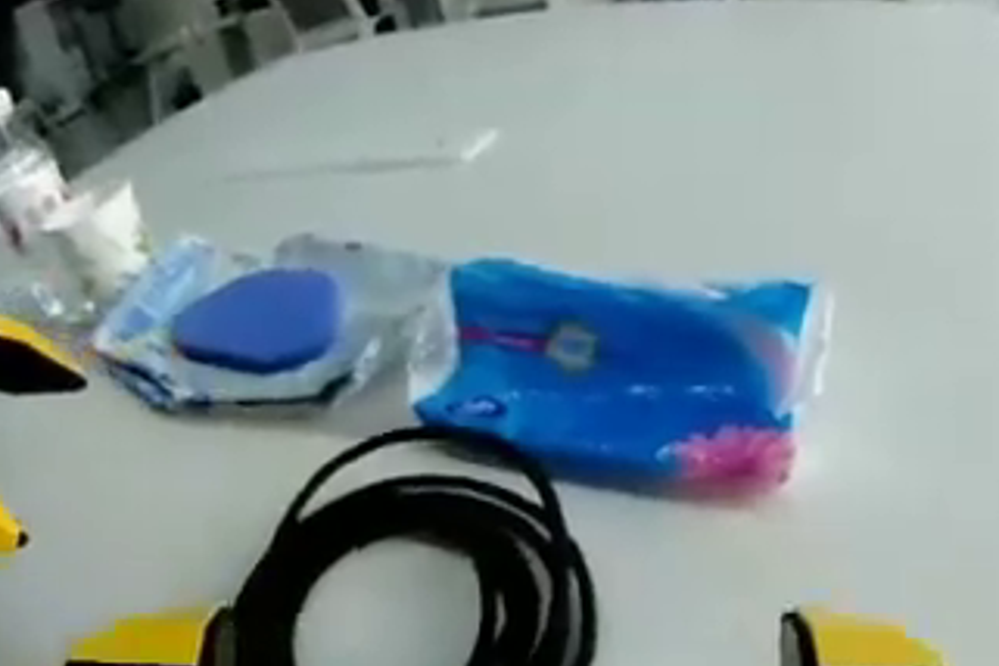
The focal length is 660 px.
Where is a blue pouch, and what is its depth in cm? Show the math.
Pixel: (627, 384)
Endpoints: (611, 482), (625, 283)
Size in the image = √((625 − 611)² + (482 − 283)²) = 199 px
Physical size ≈ 7.0 cm
Depth = focal length × physical size ÷ size in the image = 660 × 7.0 ÷ 199 = 23.2 cm
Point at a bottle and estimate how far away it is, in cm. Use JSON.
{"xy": [17, 166], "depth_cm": 35.0}
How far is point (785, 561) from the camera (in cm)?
16.8
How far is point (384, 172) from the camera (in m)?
0.486
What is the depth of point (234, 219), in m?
0.489
